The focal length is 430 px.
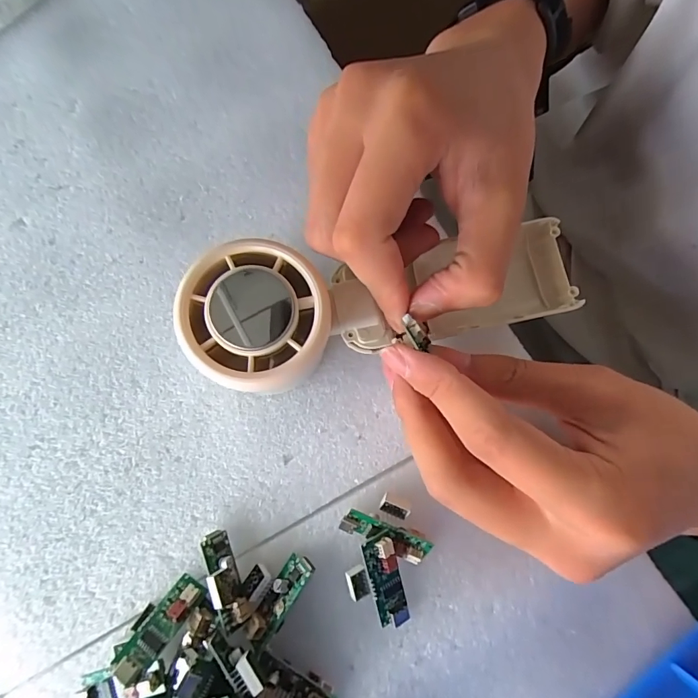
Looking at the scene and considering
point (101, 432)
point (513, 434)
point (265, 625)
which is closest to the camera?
point (513, 434)

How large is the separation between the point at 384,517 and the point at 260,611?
64mm

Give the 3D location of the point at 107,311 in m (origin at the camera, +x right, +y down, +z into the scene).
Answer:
(-0.118, -0.019, 0.208)

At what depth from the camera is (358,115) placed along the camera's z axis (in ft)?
0.456

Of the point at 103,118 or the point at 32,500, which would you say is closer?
the point at 32,500

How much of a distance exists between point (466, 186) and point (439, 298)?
4.1 cm

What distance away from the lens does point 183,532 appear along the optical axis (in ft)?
0.623

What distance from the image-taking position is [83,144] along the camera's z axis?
0.739ft

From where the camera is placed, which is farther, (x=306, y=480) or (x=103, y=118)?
(x=103, y=118)

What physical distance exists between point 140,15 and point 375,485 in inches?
11.45

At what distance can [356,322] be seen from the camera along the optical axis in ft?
0.571

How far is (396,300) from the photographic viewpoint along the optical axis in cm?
15.5

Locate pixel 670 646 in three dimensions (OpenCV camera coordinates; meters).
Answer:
(0.137, 0.127, 0.182)

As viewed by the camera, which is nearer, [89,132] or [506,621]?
[506,621]

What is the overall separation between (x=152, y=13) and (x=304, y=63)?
97 millimetres

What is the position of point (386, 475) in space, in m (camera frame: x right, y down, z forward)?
(0.017, 0.057, 0.193)

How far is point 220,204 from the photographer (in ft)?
0.711

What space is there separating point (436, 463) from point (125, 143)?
225 millimetres

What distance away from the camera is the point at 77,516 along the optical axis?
193 mm

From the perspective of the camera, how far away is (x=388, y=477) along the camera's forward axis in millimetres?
192

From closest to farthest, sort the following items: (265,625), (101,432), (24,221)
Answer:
1. (265,625)
2. (101,432)
3. (24,221)

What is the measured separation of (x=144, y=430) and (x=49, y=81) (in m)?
0.202

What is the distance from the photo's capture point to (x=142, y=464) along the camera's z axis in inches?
7.72
